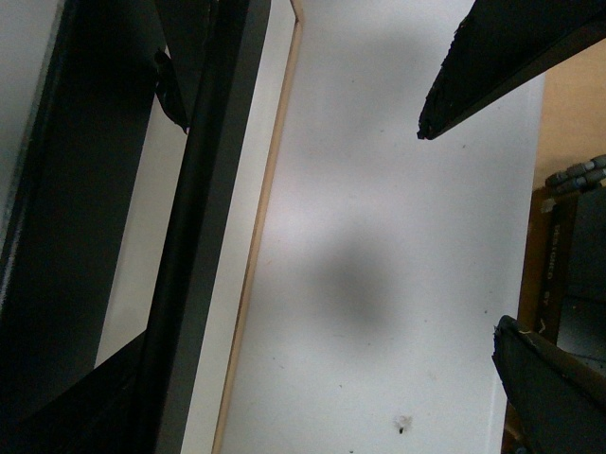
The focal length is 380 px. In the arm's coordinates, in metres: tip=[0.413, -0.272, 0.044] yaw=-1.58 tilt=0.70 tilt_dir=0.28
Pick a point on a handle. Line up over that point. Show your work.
Handle: pixel (204, 228)
Spot straight below the gripper: (363, 298)
Offset right in the image ≈ -0.019 m
Offset up in the image ≈ 0.017 m
Image right, in the arm's axes = (cos(yaw), sin(yaw)) = (cos(-1.58), sin(-1.58)) = (-0.009, -1.000)
Image up, in the arm's axes = (-sin(yaw), cos(yaw)) = (1.000, -0.009)
Move = offset right × image right + offset up × image up = -0.019 × (-0.009, -1.000) + 0.017 × (1.000, -0.009) = (0.017, 0.019) m
Goal = tip + move = (0.413, -0.272) + (0.017, 0.019) = (0.430, -0.253) m
Length of the move = √(0.017² + 0.019²) = 0.025 m
Lined up before moving (within 0.02 m)? 0.025 ≥ 0.02, so no
